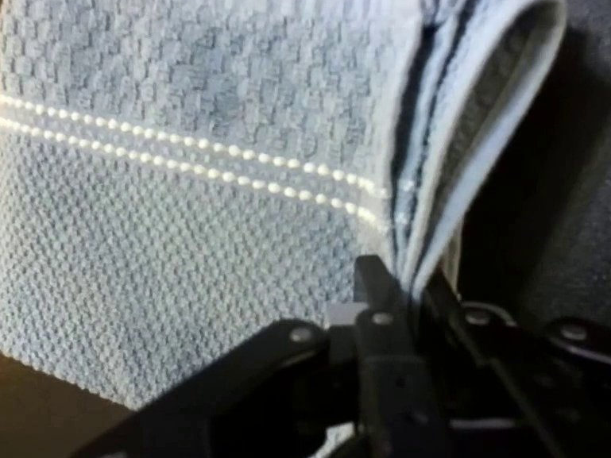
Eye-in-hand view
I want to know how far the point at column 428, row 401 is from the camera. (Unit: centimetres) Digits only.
9.3
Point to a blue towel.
column 165, row 252
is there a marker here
No
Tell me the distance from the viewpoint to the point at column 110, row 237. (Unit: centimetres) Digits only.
22.0
